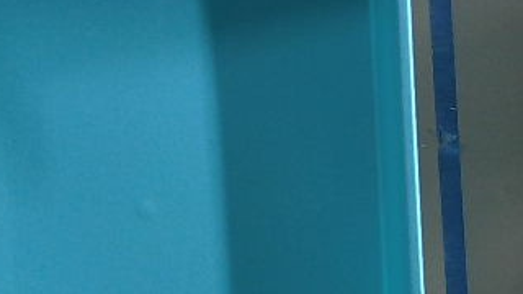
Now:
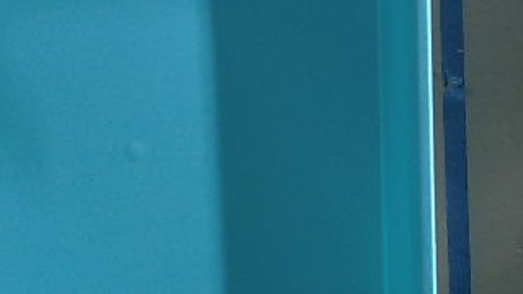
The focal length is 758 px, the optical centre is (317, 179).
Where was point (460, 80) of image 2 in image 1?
[454, 136]
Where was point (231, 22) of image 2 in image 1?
[235, 85]
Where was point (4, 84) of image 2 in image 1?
[23, 147]
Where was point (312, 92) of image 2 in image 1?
[314, 149]
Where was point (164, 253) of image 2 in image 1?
out of view
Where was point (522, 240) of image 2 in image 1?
[518, 288]
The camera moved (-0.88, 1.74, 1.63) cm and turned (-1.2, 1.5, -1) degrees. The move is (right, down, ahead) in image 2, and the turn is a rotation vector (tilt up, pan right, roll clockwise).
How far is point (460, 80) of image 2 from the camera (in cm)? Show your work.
Match in image 1: (454, 136)
Lens distortion: small
Corrected for the turn = (454, 136) rotated by (1.2, -1.5, 1) degrees = (435, 122)
Shift in y = 122 - 80 = 42 px
Pixels from centre = 122 - 179 = -57 px
Depth = (focal length * move down - pixels from centre * move ahead) / shift = (758 * 1.74 - (-57) * 1.63) / 42 = (1318.92 - (-92.91)) / 42 = 1411.83 / 42 = 33.6 cm
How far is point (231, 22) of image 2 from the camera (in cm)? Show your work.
Match in image 1: (235, 85)
Lens distortion: small
Corrected for the turn = (235, 85) rotated by (1.2, -1.5, 1) degrees = (216, 67)
Shift in y = 67 - 22 = 45 px
Pixels from centre = 67 - 179 = -112 px
Depth = (focal length * move down - pixels from centre * move ahead) / shift = (758 * 1.74 - (-112) * 1.63) / 45 = (1318.92 - (-182.56)) / 45 = 1501.48 / 45 = 33.4 cm
